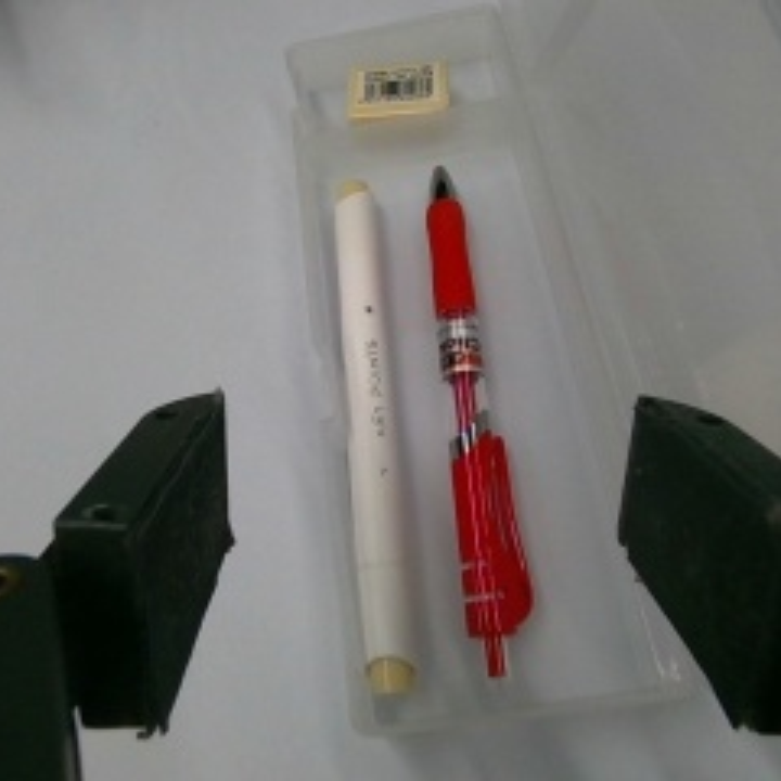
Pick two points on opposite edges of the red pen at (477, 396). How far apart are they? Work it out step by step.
True size ~ 13.0 cm
Edges: (457, 201), (505, 670)
Size in pixels = sqrt((505 - 457)**2 + (670 - 201)**2) = 471 px
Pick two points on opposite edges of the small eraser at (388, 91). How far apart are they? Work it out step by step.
True size ~ 3.2 cm
Edges: (350, 95), (447, 85)
Size in pixels = sqrt((447 - 350)**2 + (95 - 85)**2) = 98 px
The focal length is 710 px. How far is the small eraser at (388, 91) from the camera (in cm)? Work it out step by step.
Depth = focal length * true size / size in pixels = 710 * 3.2 / 98 = 23.2 cm
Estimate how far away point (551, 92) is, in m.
0.24
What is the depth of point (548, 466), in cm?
18.4
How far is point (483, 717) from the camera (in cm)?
16.0
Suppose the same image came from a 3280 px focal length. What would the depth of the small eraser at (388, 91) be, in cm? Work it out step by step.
Depth = focal length * true size / size in pixels = 3280 * 3.2 / 98 = 107.1 cm
